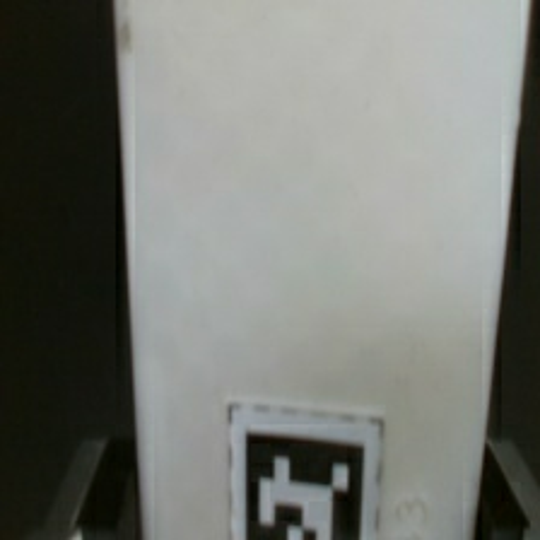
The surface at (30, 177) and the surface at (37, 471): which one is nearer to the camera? Between the surface at (30, 177) and the surface at (37, 471), the one that comes first in depth is the surface at (30, 177).
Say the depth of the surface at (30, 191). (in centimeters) The distance between the lens and the surface at (30, 191) is 23.4 cm.
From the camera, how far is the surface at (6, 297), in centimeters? From where the picture was taken, the surface at (6, 297) is about 24.6 cm away.
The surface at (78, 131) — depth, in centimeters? From the lens, the surface at (78, 131) is about 22.8 cm away.
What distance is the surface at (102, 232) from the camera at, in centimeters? From where the picture was taken, the surface at (102, 232) is about 23.9 cm away.
